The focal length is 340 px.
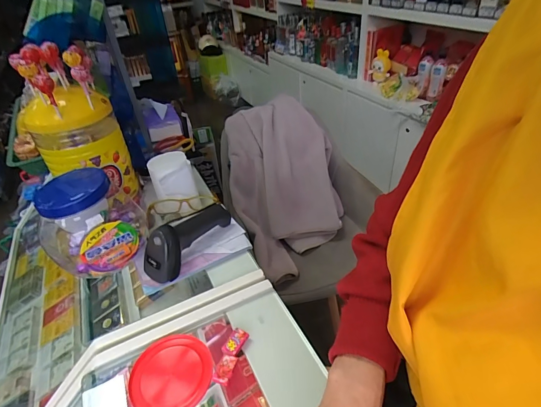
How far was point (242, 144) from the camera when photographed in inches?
46.25

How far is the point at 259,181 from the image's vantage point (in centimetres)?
117.5

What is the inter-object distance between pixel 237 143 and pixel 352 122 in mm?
648

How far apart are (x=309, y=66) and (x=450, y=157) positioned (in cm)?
203.9

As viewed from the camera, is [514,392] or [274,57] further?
[274,57]

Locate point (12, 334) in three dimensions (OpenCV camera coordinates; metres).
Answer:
(-0.603, 0.306, 0.787)

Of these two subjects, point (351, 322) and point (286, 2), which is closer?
point (351, 322)

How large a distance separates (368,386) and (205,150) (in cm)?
174.7

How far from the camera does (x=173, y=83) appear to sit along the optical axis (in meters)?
1.27

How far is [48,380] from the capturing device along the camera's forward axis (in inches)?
26.58

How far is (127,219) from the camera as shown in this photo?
24.25 inches

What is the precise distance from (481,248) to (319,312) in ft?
4.38

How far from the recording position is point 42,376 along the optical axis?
2.263ft

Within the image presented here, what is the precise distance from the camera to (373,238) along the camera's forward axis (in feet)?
1.28

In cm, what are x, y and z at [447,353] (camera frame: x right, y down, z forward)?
(9.8, 8.2, 18.6)

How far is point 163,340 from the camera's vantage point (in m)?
0.46

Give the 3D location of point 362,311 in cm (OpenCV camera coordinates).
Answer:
(9.6, 11.2, 35.0)

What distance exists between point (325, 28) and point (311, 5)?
0.513ft

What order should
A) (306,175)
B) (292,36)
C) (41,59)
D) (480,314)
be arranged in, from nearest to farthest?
(480,314), (41,59), (306,175), (292,36)

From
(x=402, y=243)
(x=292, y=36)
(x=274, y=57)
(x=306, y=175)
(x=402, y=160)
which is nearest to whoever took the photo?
(x=402, y=243)

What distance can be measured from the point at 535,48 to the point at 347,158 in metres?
1.36

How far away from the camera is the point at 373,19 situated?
1483 mm
